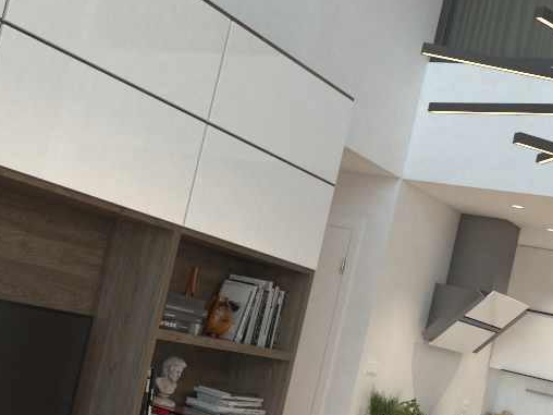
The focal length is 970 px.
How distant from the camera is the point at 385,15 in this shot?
5246mm

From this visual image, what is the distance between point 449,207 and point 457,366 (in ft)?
4.03

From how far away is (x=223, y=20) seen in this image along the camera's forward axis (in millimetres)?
3521

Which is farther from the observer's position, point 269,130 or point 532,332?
point 532,332

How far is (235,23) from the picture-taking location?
358 centimetres

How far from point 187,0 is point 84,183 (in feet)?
2.52

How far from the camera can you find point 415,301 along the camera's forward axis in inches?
238

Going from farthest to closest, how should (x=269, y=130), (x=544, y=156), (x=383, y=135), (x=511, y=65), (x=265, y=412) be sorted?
(x=383, y=135) → (x=265, y=412) → (x=269, y=130) → (x=544, y=156) → (x=511, y=65)

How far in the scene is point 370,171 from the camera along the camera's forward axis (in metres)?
5.66

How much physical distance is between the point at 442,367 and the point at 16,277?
3.94 metres

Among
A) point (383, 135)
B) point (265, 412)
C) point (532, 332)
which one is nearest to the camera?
point (265, 412)

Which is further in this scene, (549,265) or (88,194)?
(549,265)

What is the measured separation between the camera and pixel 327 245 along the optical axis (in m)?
5.82

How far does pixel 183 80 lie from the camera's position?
337 centimetres

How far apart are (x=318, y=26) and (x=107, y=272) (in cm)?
178

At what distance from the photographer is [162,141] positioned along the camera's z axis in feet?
10.9

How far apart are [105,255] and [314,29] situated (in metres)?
1.69

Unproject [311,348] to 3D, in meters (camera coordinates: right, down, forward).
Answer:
(0.21, 0.83, 5.72)

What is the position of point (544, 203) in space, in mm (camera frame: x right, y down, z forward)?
(1473, -21, 5420)

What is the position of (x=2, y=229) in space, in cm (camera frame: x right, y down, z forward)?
(-92, 7, 320)

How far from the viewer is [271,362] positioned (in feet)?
14.1

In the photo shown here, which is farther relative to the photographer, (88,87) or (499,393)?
(499,393)

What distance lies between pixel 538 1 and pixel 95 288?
126 inches
